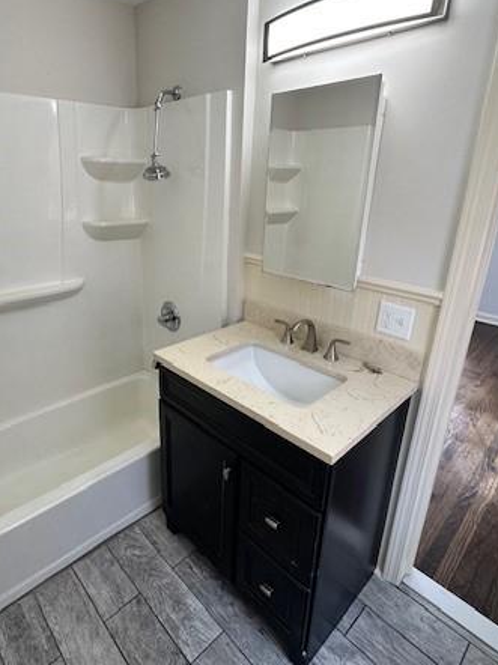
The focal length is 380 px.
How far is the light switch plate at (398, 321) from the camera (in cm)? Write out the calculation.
Endpoints: (377, 316), (414, 325)
Actual span ≈ 13.1 cm
Span in the image = √((414 − 377)² + (325 − 316)²) = 38 px
Distance = focal length × actual span / span in the image = 380 × 13.1 / 38 = 131.0 cm
